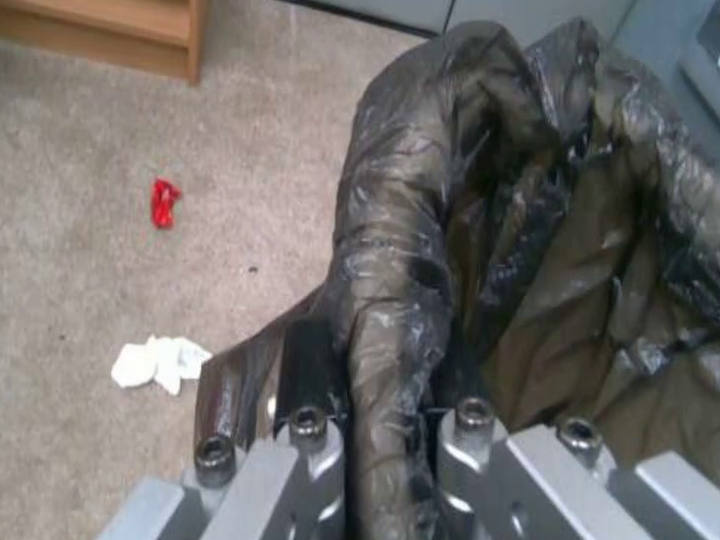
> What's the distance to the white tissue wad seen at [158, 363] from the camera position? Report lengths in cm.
Close to 57.9 centimeters.
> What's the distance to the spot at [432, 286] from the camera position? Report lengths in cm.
Close to 12.7 centimeters.
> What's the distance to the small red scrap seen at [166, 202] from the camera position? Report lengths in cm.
Close to 73.3 centimeters.
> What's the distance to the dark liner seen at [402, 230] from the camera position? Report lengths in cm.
Close to 13.1 centimeters.
